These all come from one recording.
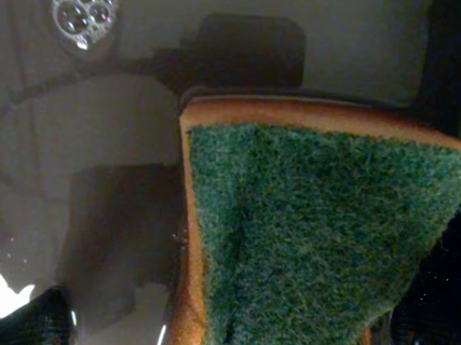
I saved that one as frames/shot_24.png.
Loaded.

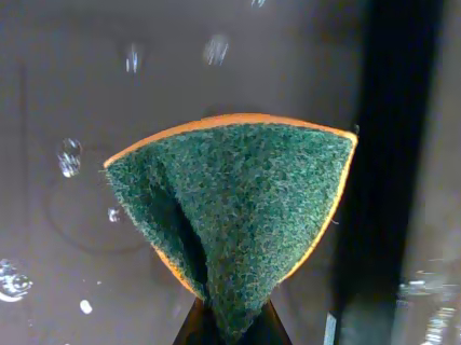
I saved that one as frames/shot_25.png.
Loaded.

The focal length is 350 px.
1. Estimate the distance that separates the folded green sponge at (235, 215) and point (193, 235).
12 mm
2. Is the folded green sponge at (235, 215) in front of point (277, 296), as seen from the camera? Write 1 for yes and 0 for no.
1
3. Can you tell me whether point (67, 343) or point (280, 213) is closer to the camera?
point (280, 213)
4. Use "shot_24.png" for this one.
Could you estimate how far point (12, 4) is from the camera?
75 mm
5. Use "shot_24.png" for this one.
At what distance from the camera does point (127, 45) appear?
77 mm
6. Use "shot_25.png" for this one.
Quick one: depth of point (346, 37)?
129 mm
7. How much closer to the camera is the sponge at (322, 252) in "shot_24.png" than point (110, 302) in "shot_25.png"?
61 mm
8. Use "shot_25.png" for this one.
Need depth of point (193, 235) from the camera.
84 mm
